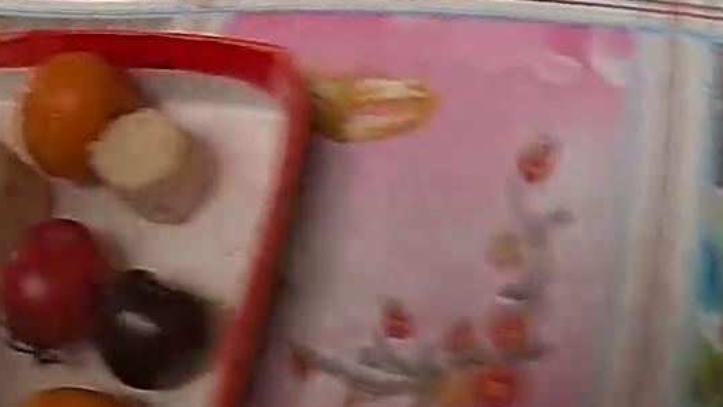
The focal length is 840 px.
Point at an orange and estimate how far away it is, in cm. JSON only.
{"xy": [77, 91], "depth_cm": 21.0}
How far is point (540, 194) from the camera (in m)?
0.20
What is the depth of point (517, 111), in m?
0.21
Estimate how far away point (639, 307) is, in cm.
18.4
